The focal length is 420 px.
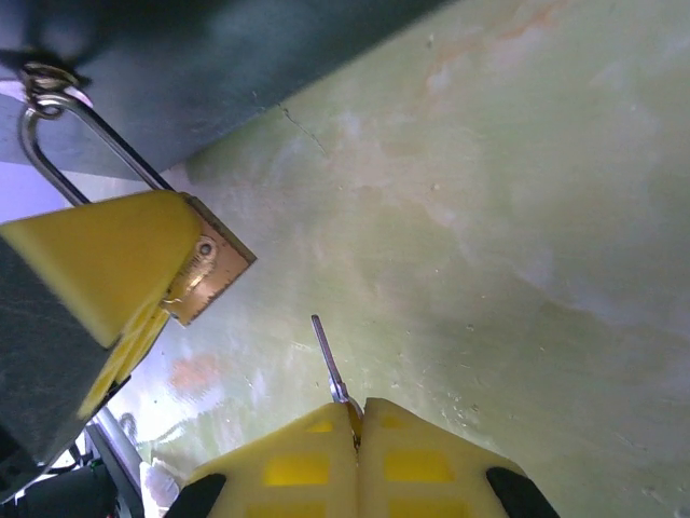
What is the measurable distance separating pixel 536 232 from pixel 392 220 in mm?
39

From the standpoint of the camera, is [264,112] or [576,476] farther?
[264,112]

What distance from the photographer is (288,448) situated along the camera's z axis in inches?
2.83

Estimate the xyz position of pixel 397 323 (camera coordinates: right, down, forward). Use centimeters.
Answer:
(1.3, 1.7, 11.4)

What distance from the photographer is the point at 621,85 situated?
7.2 centimetres

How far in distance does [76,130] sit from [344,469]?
14.7 centimetres

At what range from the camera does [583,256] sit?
0.255ft

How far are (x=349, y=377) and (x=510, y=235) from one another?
68 millimetres

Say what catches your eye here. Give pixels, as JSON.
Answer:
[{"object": "key", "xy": [326, 357]}]

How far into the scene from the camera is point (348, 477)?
0.204 feet

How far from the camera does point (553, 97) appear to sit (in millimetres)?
80

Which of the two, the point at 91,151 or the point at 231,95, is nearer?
the point at 231,95

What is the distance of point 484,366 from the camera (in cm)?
9.4

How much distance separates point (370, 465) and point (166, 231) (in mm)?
77

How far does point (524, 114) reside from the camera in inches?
3.35

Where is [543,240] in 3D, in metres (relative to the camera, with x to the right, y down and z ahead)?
(0.039, -0.004, 0.083)

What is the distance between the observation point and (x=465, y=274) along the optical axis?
0.097 metres

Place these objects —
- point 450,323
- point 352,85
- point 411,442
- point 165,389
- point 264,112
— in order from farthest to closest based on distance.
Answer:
point 165,389 > point 264,112 > point 352,85 > point 450,323 > point 411,442
